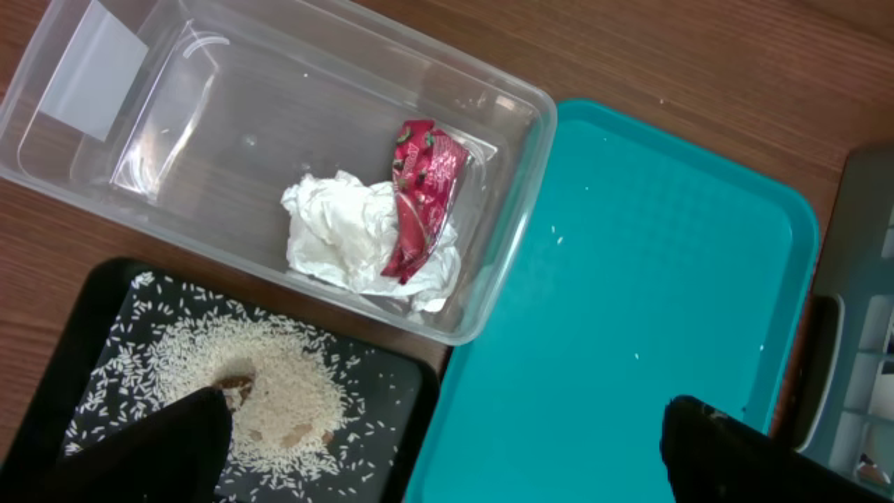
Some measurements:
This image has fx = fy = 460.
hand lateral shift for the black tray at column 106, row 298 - left: 0.27m
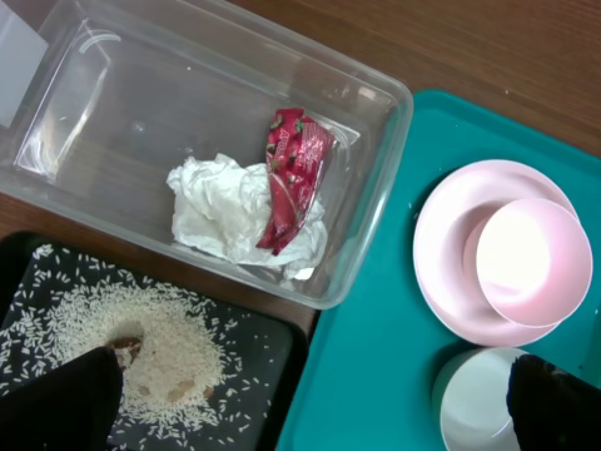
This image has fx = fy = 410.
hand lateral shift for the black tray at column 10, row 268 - left: 0.27m
